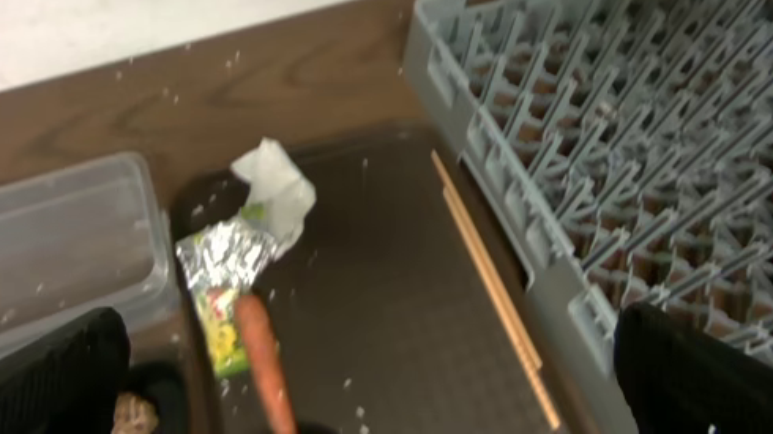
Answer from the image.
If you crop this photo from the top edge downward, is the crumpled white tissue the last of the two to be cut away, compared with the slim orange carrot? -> no
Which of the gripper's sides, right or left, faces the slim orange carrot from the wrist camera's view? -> left
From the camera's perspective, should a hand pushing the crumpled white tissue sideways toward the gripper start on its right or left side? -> left
